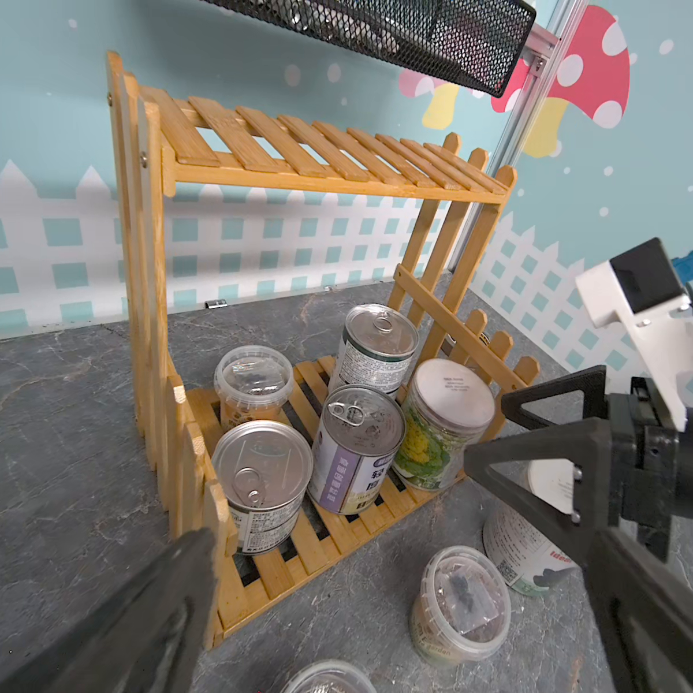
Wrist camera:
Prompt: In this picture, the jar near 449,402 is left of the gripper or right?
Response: right

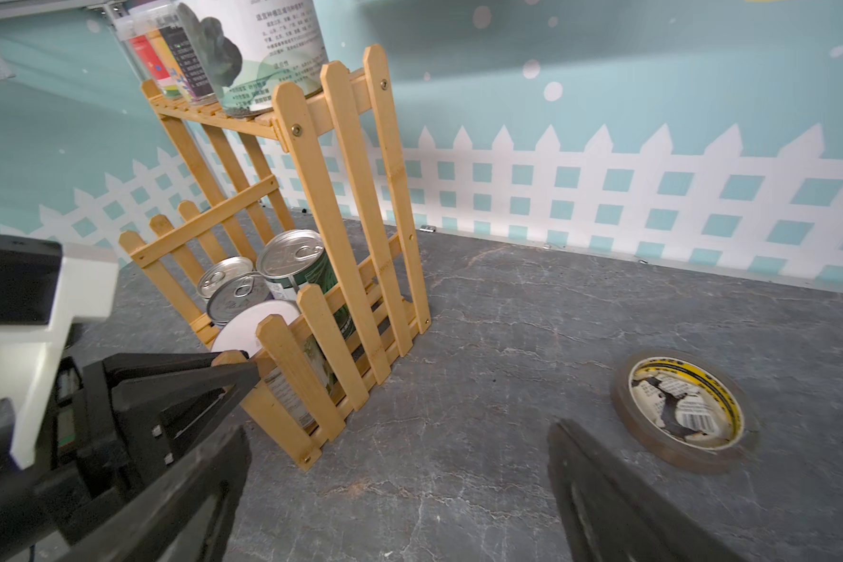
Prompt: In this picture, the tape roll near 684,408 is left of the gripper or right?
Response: right

